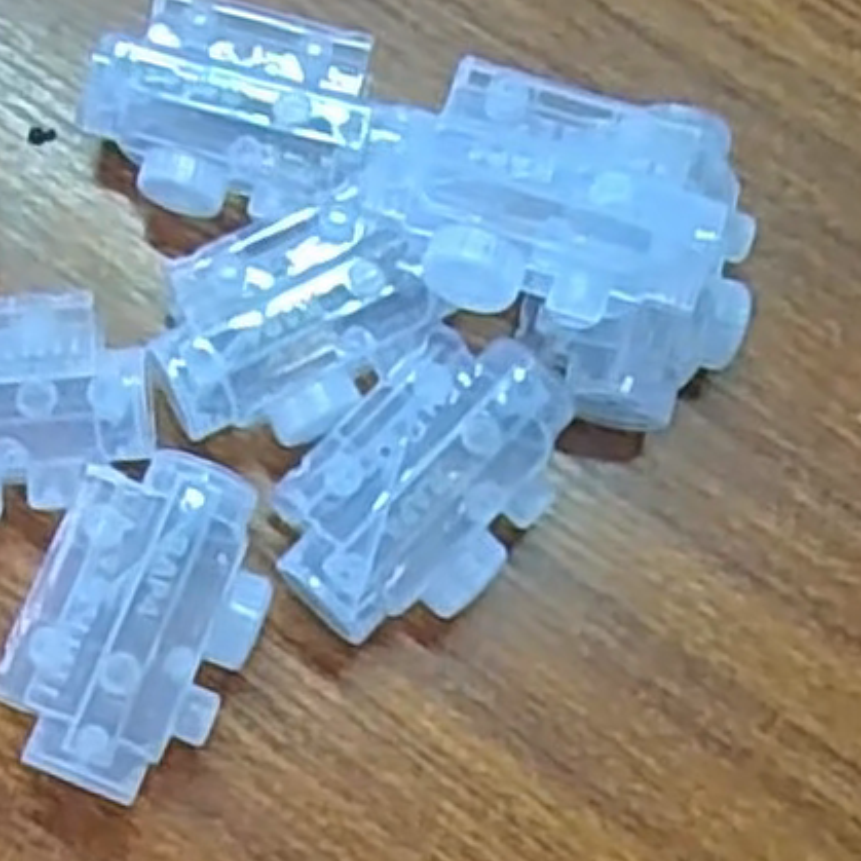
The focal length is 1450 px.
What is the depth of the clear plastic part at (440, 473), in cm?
31.2
